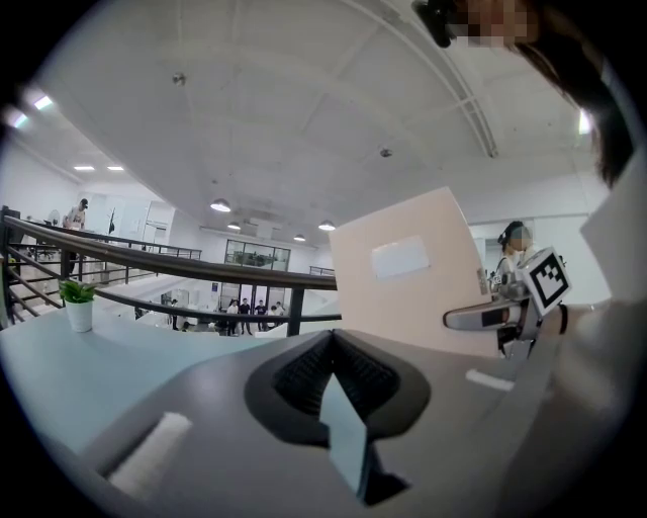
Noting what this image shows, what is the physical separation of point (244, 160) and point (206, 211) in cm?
326.4

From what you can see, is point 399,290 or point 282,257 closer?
point 399,290

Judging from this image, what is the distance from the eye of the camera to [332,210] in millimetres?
5123

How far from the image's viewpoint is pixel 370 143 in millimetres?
2522

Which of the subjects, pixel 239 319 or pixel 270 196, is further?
pixel 270 196

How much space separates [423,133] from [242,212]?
5.875 meters

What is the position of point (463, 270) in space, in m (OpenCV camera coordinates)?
(0.199, 0.020, 0.178)

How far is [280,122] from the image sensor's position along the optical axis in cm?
218.6

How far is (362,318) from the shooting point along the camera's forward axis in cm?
25.9

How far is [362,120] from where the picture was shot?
2070 mm

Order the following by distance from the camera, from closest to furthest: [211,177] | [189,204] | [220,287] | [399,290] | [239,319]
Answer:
[399,290], [239,319], [211,177], [189,204], [220,287]

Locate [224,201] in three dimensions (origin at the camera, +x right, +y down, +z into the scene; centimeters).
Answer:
(-248.3, -134.8, 319.9)

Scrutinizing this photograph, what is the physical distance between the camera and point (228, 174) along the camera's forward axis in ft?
10.975

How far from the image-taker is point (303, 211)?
529.9cm

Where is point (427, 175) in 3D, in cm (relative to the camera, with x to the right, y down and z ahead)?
(228.7, -186.4, 287.5)

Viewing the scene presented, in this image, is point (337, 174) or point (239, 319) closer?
point (239, 319)

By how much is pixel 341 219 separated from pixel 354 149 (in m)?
2.921

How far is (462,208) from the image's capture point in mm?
2202

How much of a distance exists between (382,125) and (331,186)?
2.089m

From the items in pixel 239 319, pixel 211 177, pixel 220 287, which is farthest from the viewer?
pixel 220 287

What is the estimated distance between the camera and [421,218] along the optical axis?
8.83 inches

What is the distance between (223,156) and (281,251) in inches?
175.82

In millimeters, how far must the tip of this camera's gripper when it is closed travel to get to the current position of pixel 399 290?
161

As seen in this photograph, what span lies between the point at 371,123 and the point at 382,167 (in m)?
1.142

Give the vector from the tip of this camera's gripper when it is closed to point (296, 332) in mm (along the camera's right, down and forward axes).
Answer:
(-161, 329, 610)

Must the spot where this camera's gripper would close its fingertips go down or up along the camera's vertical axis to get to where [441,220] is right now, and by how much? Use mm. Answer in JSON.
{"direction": "up", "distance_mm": 112}

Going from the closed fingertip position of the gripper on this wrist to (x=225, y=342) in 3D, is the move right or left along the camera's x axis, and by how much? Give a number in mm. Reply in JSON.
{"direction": "left", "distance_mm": 361}
